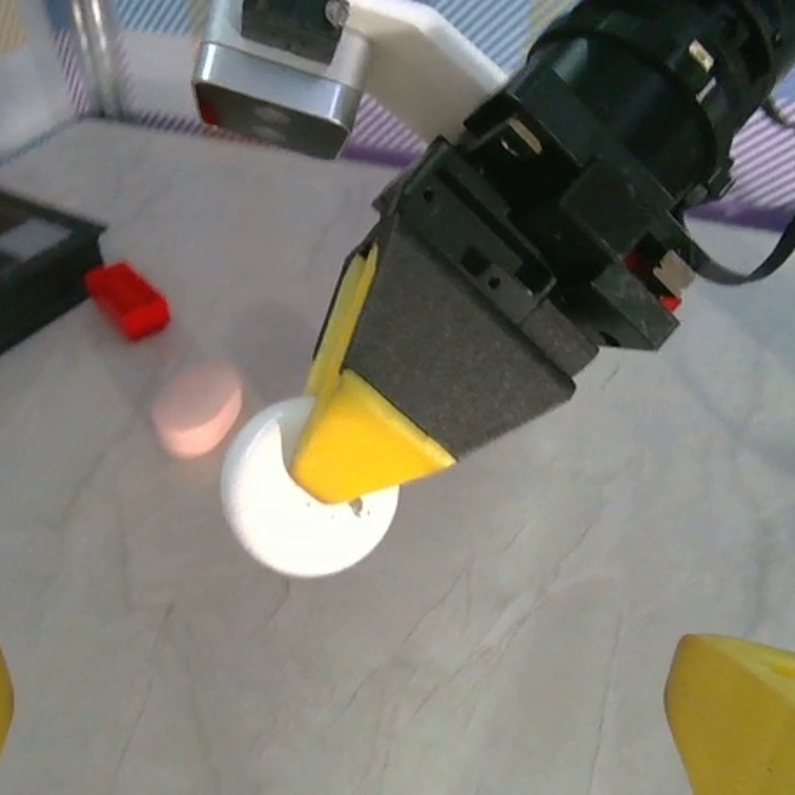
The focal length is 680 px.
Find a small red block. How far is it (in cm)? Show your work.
Position in the image: (120, 290)
Edges: (109, 316), (144, 281)
Apparent size = √((144 − 109)² + (316 − 281)²) = 49 px
Physical size ≈ 3.5 cm
Depth = focal length × physical size / apparent size = 680 × 3.5 / 49 = 48.6 cm
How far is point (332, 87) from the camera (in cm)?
16.4
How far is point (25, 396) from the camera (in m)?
0.41
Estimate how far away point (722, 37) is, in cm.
16.2
